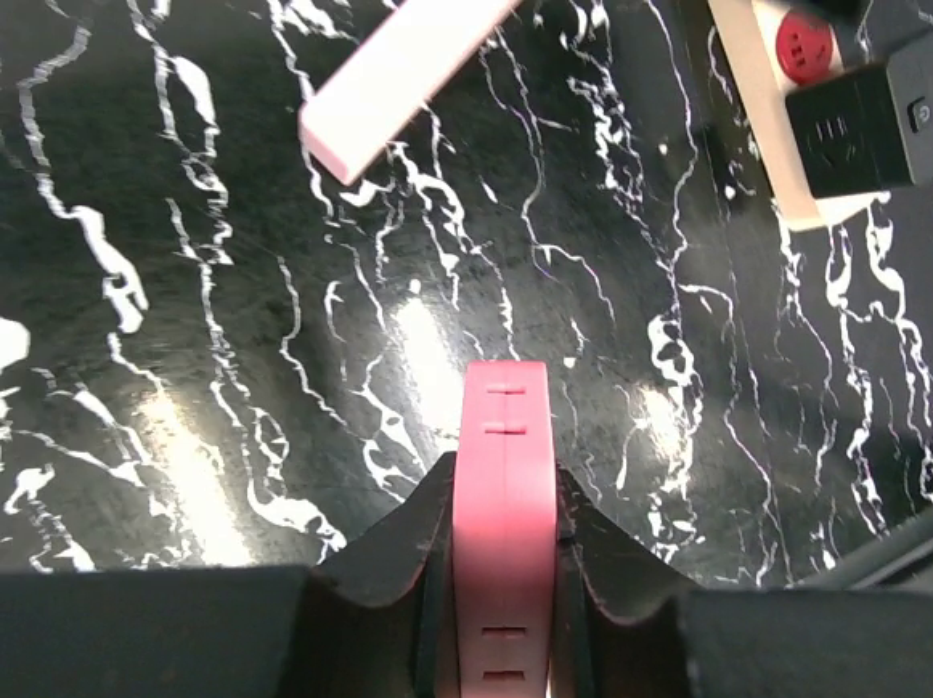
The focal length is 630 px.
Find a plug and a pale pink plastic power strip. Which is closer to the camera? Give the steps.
Plug: at (884, 127), depth: about 27.9 cm
Pale pink plastic power strip: at (505, 485), depth: about 10.1 cm
Comparison: 10.1 < 27.9
Answer: pale pink plastic power strip
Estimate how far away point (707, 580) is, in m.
0.385
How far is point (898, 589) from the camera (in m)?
0.442
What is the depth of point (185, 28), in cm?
25.5
